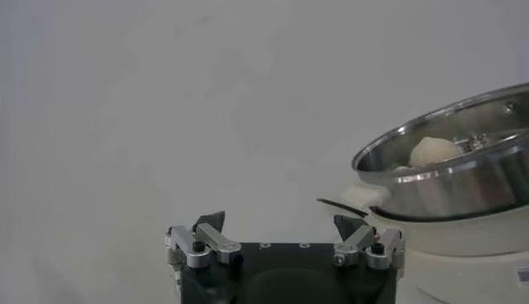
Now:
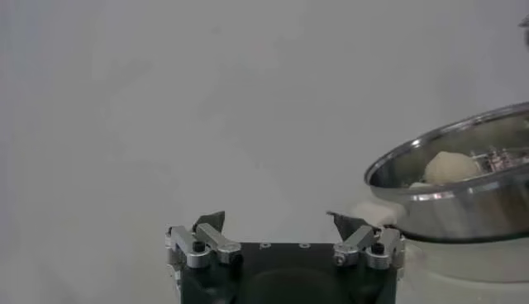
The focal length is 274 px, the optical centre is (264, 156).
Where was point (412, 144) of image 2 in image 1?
[398, 130]
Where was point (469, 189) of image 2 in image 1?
[449, 169]
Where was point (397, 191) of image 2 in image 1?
[382, 174]
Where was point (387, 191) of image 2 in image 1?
[373, 175]
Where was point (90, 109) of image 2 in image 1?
[78, 101]
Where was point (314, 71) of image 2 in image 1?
[302, 61]
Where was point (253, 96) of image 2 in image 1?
[242, 86]
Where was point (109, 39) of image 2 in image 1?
[95, 30]
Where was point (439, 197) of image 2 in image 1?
[421, 178]
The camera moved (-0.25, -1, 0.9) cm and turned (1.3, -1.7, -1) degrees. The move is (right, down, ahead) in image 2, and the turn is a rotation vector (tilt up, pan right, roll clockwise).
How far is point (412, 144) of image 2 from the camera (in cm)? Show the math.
Match in image 1: (398, 130)
Lens distortion: small
With the camera's turn undone = (398, 130) rotated by (-1.3, 1.7, 1) degrees = (408, 138)
Parallax in y = 138 - 144 = -6 px, too small to triangulate
Estimated depth ≈ 50.6 cm
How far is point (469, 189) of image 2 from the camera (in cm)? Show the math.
Match in image 1: (449, 169)
Lens distortion: small
With the camera's turn undone = (449, 169) rotated by (-1.3, 1.7, 1) degrees = (461, 179)
Parallax in y = 179 - 189 = -10 px
Pixels from centre = 179 - 156 = 23 px
Depth = (focal length · move down - pixels from centre · move ahead) / parallax = (274 · (-1) - 23 · 0.9) / (-10) = (-274 - 20.7) / (-10) = -294.7 / (-10) = 29.5 cm
